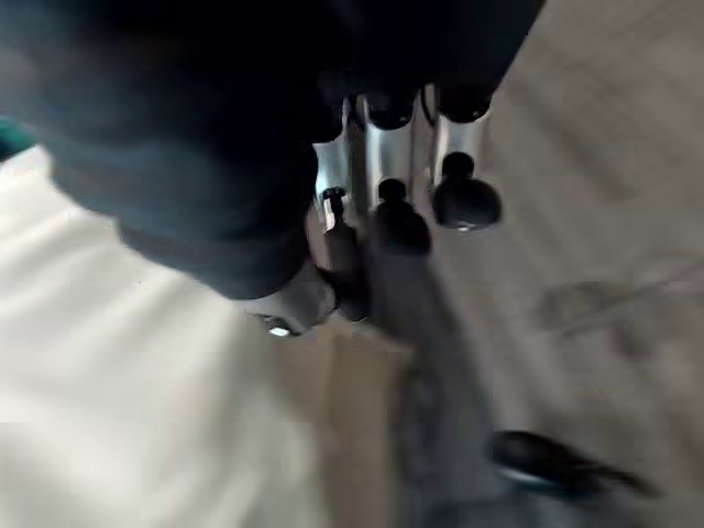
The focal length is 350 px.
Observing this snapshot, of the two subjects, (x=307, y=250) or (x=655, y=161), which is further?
(x=655, y=161)

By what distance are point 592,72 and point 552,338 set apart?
51.4 centimetres

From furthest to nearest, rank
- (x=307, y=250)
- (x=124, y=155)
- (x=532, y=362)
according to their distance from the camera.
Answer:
(x=532, y=362), (x=307, y=250), (x=124, y=155)

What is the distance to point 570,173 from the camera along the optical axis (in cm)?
62.1

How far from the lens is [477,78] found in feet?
0.31

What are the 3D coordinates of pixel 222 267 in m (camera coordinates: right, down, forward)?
(-0.022, -0.003, 0.068)

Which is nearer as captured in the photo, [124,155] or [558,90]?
[124,155]

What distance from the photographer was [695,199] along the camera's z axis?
1.650ft

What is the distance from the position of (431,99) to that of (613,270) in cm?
57.2

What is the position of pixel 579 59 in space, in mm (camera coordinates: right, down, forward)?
(475, -431, 675)

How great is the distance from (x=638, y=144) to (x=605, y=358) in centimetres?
35.8

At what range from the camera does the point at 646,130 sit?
56.7cm

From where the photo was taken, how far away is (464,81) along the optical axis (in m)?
0.10

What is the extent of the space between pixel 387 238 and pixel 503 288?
0.56 meters

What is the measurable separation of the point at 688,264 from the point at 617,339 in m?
0.14

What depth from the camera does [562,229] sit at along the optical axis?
59.8 centimetres

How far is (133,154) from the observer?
50 mm

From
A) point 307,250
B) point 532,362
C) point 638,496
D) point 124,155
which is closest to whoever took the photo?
point 124,155

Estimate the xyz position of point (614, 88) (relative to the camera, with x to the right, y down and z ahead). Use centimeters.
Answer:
(49.9, -34.4, 61.8)

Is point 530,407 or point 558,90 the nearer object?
point 530,407

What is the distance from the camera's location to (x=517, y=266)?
0.62 metres

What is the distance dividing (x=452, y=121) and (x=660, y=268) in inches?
22.62

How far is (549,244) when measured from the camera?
60.2 cm
